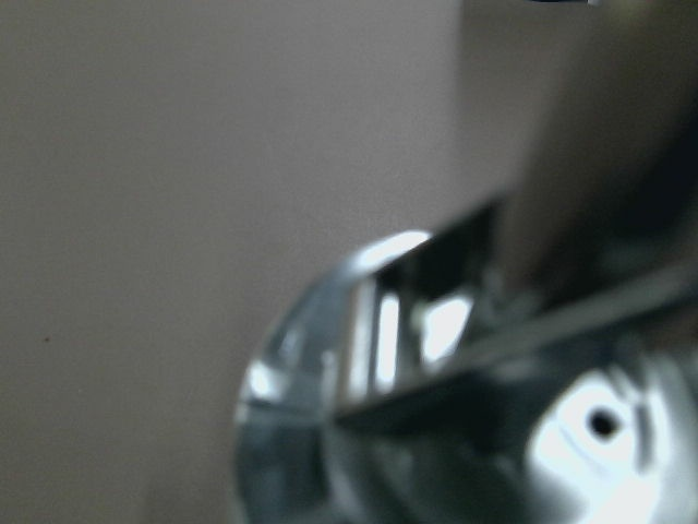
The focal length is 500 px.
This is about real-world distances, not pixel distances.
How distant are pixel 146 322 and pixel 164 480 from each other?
7.2 centimetres

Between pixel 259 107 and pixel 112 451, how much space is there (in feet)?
0.71

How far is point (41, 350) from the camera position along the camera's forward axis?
224 millimetres

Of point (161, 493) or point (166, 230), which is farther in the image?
point (166, 230)

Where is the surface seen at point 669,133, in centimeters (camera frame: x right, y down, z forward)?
(8.6, -3.4, 13.5)

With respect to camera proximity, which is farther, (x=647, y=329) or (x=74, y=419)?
(x=74, y=419)

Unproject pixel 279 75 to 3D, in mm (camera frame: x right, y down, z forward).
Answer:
(-48, -126, 345)

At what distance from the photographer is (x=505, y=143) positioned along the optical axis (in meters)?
0.32

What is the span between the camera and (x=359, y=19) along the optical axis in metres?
0.39

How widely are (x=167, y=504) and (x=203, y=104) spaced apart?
0.24 m

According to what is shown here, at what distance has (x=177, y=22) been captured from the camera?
0.38 m

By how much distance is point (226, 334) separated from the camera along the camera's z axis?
23.3cm

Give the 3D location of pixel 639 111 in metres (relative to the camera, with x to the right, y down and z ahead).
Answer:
(0.082, -0.042, 0.142)

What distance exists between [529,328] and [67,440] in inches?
7.24

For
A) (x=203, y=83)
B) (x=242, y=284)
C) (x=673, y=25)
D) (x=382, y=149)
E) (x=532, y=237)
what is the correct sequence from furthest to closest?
(x=203, y=83), (x=382, y=149), (x=242, y=284), (x=532, y=237), (x=673, y=25)

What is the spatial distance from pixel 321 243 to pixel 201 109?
131 millimetres

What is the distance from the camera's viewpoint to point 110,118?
1.026ft

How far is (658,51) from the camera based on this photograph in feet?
0.45

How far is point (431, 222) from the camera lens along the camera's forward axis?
0.908 feet

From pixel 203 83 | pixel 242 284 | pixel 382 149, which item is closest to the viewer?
pixel 242 284

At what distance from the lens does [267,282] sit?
0.821ft

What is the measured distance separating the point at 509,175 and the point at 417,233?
0.07 m

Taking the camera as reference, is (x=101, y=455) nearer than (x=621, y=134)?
No
